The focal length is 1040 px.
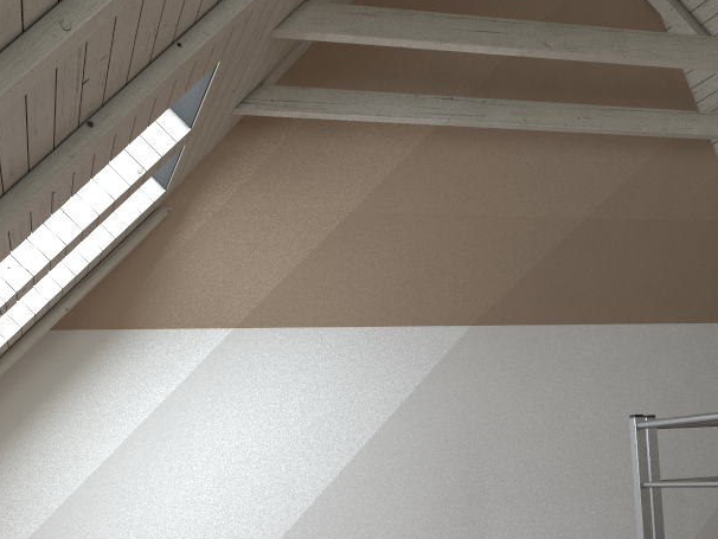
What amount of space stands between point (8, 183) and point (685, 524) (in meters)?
3.59

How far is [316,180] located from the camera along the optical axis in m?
3.93

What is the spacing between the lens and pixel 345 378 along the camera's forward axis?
4.19m

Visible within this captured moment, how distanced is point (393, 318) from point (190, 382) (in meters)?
0.87

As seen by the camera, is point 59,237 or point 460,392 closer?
point 59,237

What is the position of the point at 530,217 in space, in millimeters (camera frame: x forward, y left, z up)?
(4248, -690, 205)

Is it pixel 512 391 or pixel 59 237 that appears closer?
pixel 59 237

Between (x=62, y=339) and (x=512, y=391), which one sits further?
(x=512, y=391)

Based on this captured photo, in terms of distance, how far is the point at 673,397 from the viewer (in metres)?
4.61

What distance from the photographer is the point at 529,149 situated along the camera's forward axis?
4.11 m

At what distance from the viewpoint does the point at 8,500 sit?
3.73m

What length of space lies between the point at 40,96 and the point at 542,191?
2850 mm

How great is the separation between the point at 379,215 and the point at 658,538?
5.53ft

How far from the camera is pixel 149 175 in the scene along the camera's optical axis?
309 cm

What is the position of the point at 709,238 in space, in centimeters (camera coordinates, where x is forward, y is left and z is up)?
(453, -151, 13)

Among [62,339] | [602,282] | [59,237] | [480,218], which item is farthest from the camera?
[602,282]

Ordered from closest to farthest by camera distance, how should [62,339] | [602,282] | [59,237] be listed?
[59,237] → [62,339] → [602,282]

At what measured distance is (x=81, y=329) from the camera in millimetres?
3931

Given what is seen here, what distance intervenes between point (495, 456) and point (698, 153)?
4.89 feet

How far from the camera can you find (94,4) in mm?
1388

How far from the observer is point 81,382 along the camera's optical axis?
3.89 metres

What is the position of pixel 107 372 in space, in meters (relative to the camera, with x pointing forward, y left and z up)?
(3.93, 0.95, -0.39)

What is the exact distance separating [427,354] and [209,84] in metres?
1.90
